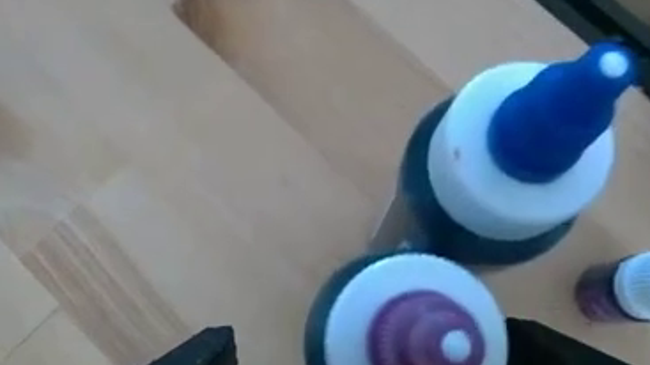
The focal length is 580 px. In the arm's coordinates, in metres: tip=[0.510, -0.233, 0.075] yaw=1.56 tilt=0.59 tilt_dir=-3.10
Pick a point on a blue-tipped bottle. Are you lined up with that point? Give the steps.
Blue-tipped bottle: at (521, 151)
Going straight down, the gripper lands at: (365, 338)
Error right in the picture ≈ 0.019 m
Error up in the picture ≈ 0.020 m
Picture right, in the arm's axes = (cos(yaw), sin(yaw)) = (cos(1.56), sin(1.56)) = (0.011, 1.000)
Picture up, in the arm's axes = (-sin(yaw), cos(yaw)) = (-1.000, 0.011)
Move = error right · picture right + error up · picture up = 0.019 · (0.011, 1.000) + 0.020 · (-1.000, 0.011) = (-0.020, 0.019) m
New position = tip + move = (0.510, -0.233) + (-0.020, 0.019) = (0.490, -0.214) m
Length of the move = √((-0.020)² + 0.019²) = 0.028 m
Lined up (within 0.02 m)? 0.028 ≥ 0.02, so no
